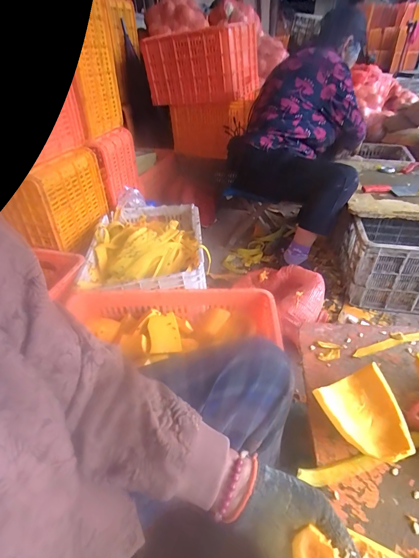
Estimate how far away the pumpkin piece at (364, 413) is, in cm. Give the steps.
Edges: (351, 373), (394, 462)
Physical size ≈ 15.0 cm
Size in the image = √((394 − 351)² + (462 − 373)²) = 99 px
Focal length ≈ 320 px
Depth = focal length × physical size ÷ size in the image = 320 × 15.0 ÷ 99 = 48.5 cm
